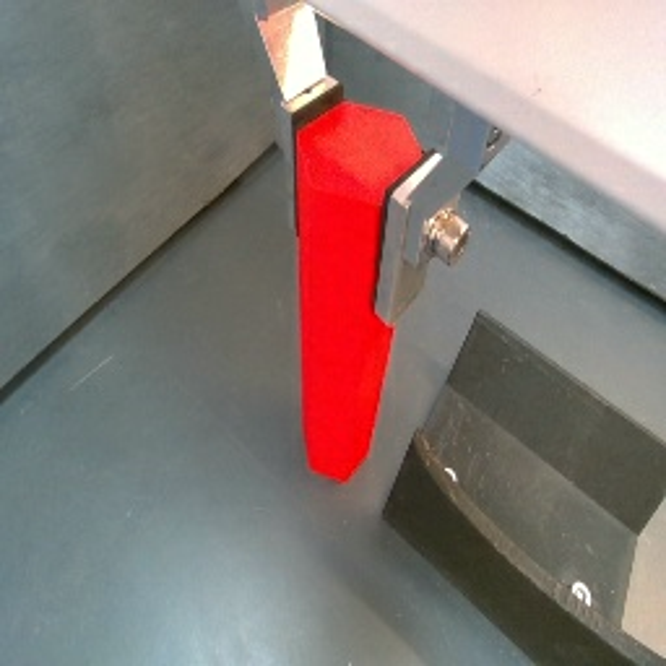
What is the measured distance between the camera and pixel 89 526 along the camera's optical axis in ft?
0.71

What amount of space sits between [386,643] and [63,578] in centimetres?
16.4

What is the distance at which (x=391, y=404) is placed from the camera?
258mm

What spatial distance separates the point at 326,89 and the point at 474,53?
7.9 centimetres

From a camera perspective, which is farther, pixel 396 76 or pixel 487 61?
pixel 396 76

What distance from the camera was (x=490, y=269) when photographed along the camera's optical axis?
315mm

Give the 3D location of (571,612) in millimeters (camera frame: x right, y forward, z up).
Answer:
(96, 157, -81)

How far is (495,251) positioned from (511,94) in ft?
0.91

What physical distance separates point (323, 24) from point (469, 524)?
368mm

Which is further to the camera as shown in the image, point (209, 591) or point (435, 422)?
point (435, 422)

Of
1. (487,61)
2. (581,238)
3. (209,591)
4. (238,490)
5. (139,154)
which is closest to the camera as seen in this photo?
(487,61)

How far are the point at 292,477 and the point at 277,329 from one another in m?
0.08

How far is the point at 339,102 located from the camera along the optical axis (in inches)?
5.79

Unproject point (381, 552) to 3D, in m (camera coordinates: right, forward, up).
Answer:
(0.030, 0.218, -0.087)

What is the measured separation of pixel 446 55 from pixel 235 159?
0.948ft

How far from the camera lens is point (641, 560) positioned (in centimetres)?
22.1

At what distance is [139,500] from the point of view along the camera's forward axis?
0.22 metres

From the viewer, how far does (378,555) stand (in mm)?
218

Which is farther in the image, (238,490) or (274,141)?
(274,141)

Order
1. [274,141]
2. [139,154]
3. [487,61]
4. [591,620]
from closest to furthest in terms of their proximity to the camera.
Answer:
[487,61] < [591,620] < [139,154] < [274,141]

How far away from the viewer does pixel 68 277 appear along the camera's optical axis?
0.860 feet

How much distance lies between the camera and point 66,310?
0.26 meters

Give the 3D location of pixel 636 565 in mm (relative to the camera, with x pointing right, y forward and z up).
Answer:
(169, 219, -94)
